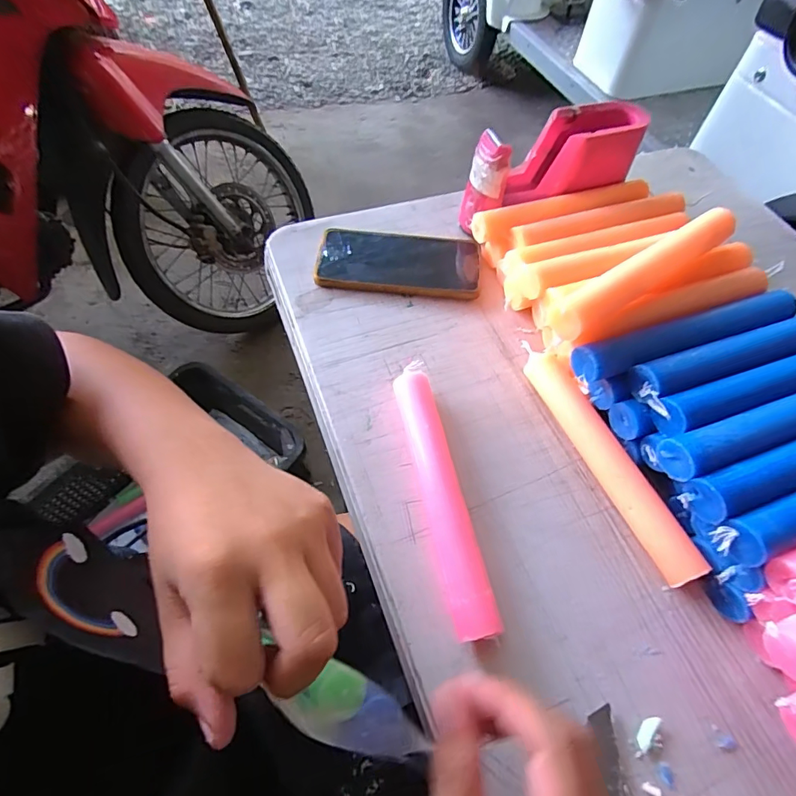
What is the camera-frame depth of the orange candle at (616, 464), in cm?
36.5
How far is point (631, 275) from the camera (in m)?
0.34
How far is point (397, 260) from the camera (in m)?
0.47
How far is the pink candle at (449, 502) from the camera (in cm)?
34.2
